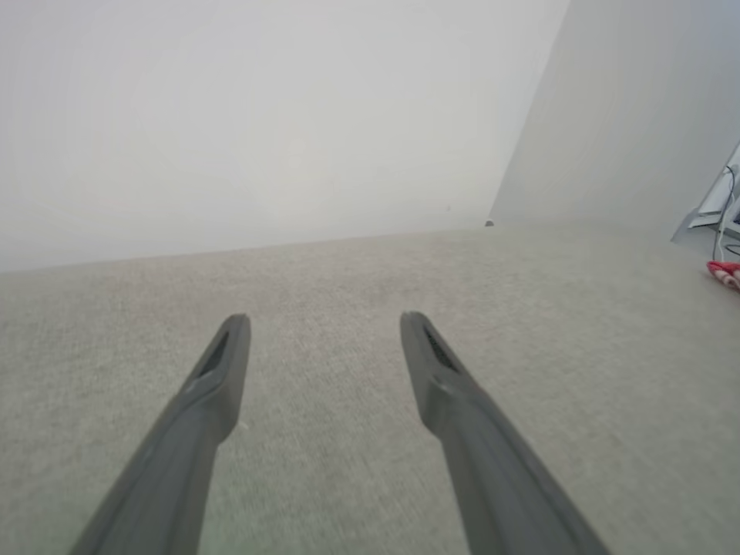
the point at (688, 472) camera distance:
194 mm
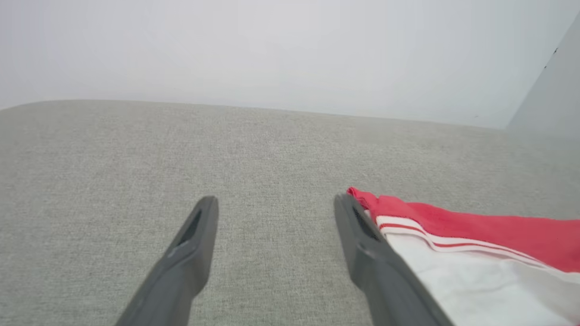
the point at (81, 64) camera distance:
528 mm
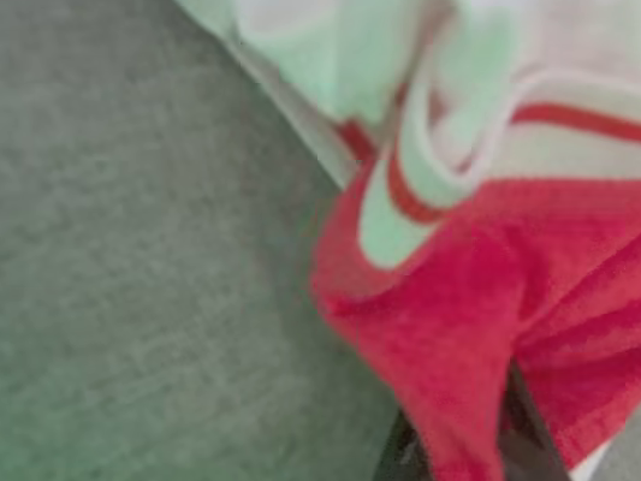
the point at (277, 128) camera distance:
103 mm
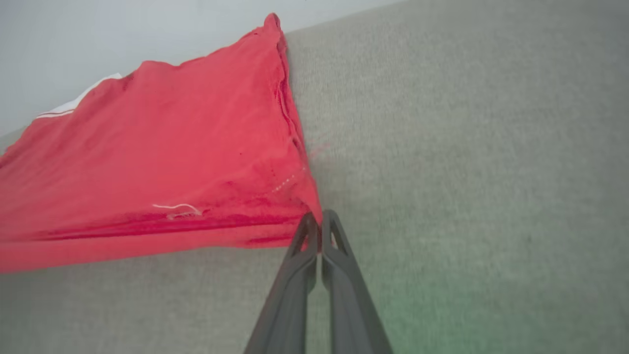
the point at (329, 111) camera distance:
198 mm
